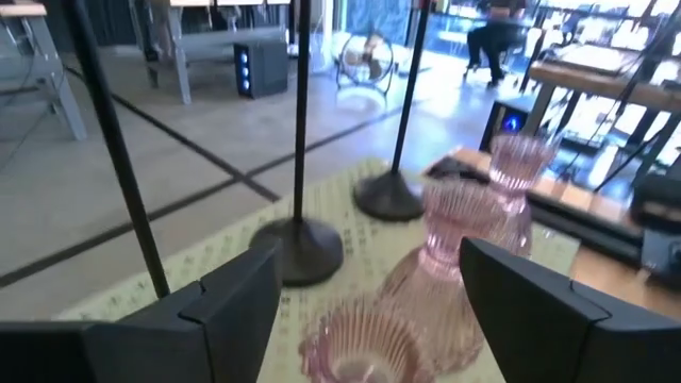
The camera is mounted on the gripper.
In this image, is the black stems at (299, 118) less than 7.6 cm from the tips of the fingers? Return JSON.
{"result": false}

